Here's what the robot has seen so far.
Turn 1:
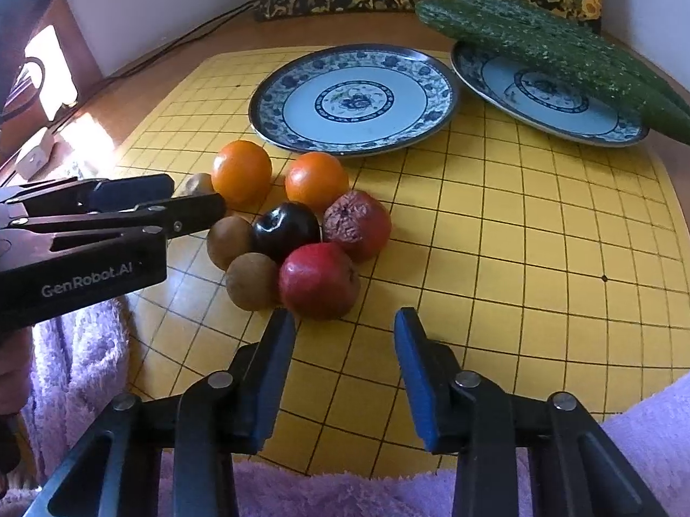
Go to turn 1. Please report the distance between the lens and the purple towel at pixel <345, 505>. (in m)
0.076 m
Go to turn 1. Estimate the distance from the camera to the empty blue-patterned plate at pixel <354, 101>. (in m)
0.220 m
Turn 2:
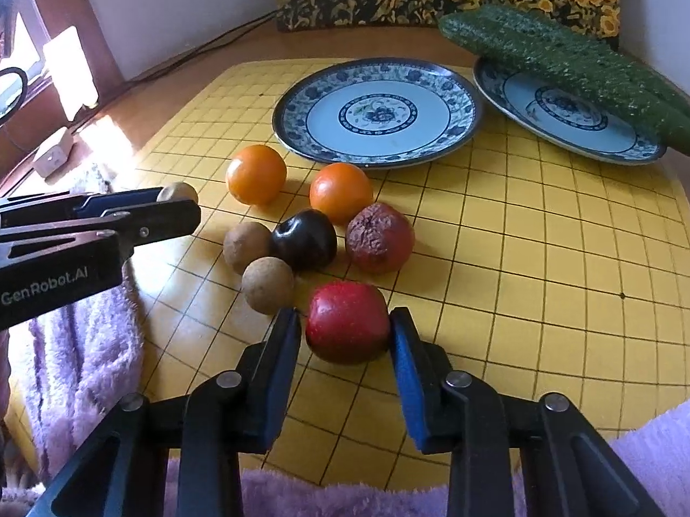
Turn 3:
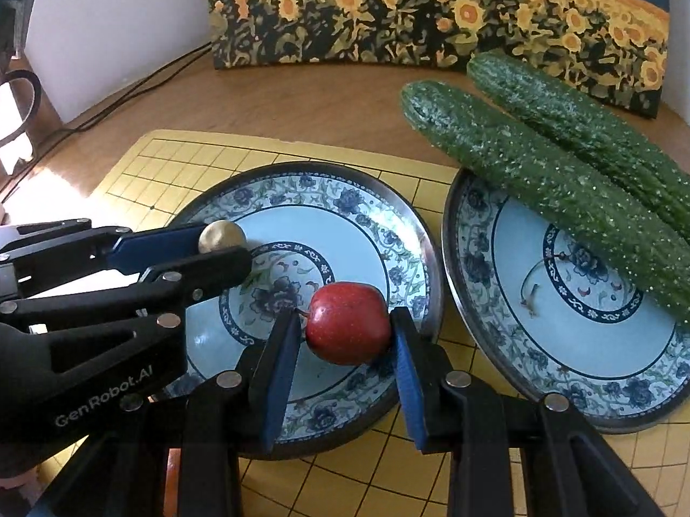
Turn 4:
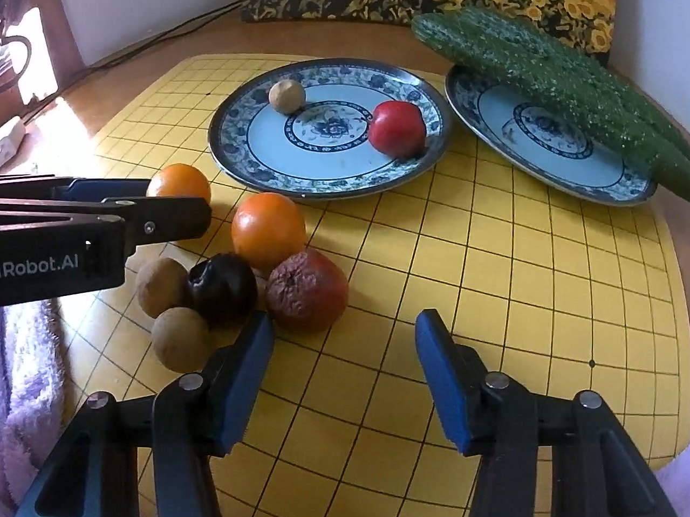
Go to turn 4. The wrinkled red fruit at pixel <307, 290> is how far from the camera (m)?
0.106 m
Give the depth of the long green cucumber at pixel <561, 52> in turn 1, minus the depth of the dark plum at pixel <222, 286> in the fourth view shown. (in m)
0.064 m
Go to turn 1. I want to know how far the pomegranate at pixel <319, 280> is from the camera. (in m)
0.115 m
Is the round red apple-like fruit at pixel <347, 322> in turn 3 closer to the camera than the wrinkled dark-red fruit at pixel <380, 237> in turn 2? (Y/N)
Y
